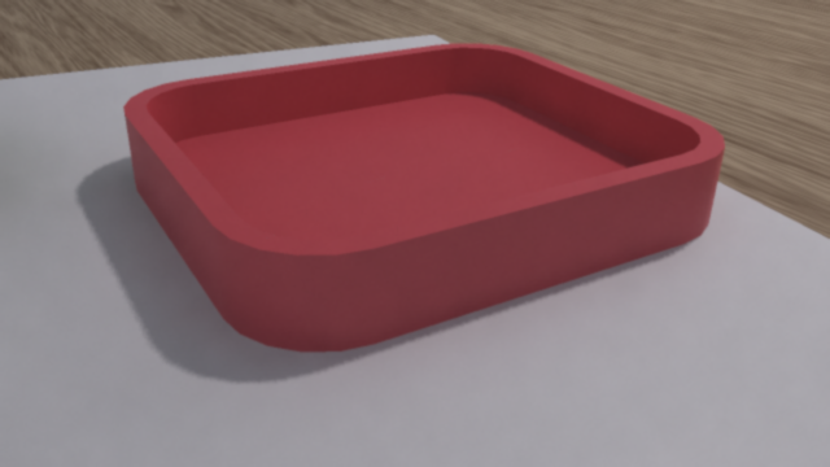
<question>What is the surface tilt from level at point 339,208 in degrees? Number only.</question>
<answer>0</answer>
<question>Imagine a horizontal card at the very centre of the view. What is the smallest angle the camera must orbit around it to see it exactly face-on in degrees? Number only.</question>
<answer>62</answer>
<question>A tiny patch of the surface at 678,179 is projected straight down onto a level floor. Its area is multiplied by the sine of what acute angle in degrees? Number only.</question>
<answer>0</answer>
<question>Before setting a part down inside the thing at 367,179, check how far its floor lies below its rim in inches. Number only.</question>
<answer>0.8</answer>
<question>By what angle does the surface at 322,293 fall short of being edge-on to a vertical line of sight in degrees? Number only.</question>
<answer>0</answer>
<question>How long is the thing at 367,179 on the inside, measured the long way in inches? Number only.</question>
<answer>5.9</answer>
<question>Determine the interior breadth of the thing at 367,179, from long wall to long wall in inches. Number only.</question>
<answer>5.2</answer>
